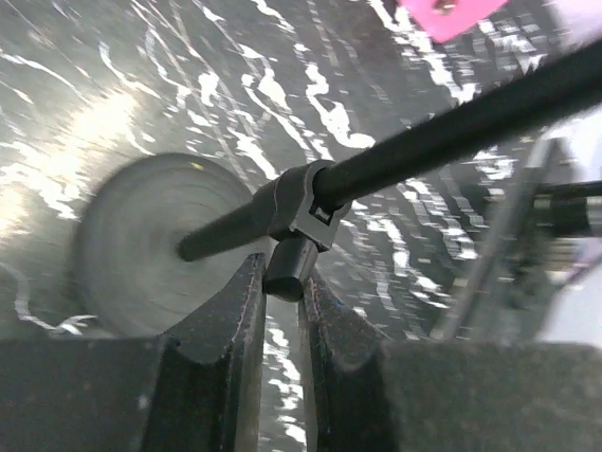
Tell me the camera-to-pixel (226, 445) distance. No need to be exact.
3 inches.
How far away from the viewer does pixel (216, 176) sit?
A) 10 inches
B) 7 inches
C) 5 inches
A
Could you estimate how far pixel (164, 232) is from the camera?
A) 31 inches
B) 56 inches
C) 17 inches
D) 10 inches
D
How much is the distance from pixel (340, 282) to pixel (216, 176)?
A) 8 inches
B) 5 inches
B
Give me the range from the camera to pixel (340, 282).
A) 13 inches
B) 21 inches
A
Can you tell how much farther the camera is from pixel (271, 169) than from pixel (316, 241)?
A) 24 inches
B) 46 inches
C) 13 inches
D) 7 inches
D
